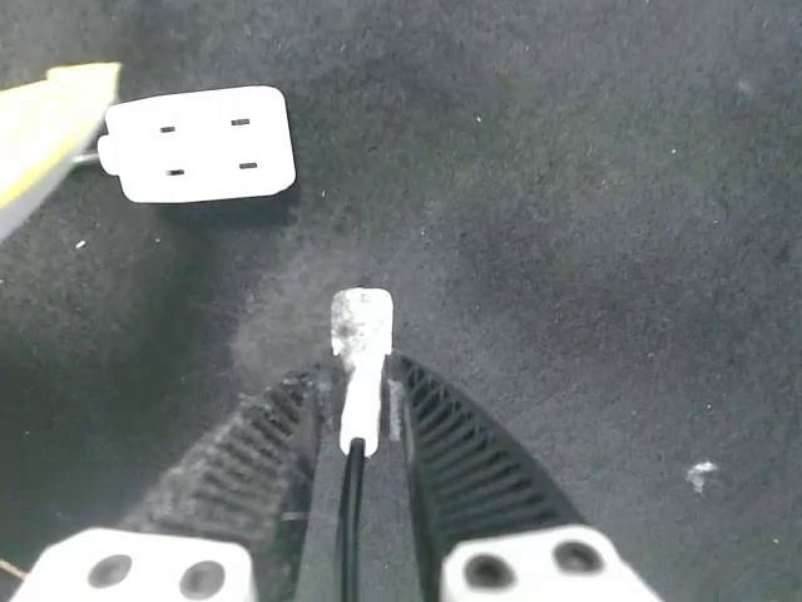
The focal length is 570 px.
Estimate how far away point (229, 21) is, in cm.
16.9
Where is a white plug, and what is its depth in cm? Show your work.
Location: (209, 144)
Endpoints: (99, 156), (290, 137)
Size in pixels = √((290 - 99)² + (156 - 137)²) = 192 px
Physical size ≈ 5.8 cm
Distance from the camera = focal length · physical size / size in pixels = 570 · 5.8 / 192 = 17.2 cm
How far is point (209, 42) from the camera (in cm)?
17.1
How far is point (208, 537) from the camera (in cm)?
8.1
